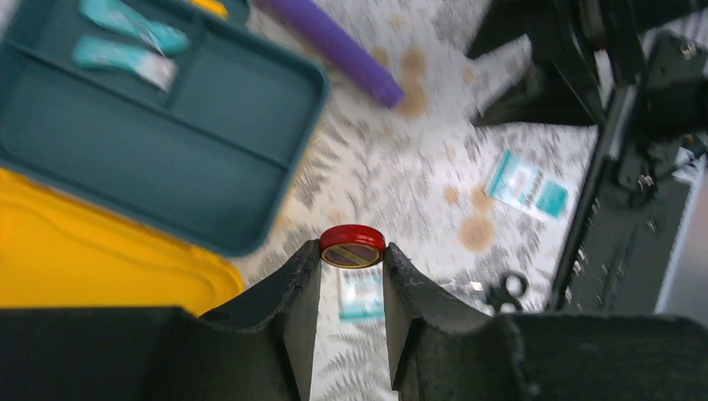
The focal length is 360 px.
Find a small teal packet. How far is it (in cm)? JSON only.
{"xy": [522, 185], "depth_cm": 42.0}
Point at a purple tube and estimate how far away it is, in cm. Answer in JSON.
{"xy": [331, 42], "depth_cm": 36.4}
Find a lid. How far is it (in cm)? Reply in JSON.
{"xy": [352, 242], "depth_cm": 12.7}
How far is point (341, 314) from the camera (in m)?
0.393
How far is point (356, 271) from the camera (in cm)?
39.3
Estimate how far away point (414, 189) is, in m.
0.404
